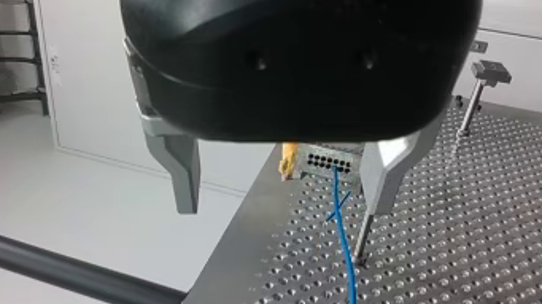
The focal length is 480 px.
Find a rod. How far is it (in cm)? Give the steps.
Location: (129, 292)
Edge pixels: (35, 279), (44, 250)
Apparent size = sqrt((44 - 35)^2 + (279 - 250)^2) = 30 px
Actual size ≈ 2.8 cm
Depth = focal length * actual size / apparent size = 480 * 2.8 / 30 = 44.8 cm
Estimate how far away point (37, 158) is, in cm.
185.2
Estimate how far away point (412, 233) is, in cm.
51.5
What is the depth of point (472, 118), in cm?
79.6
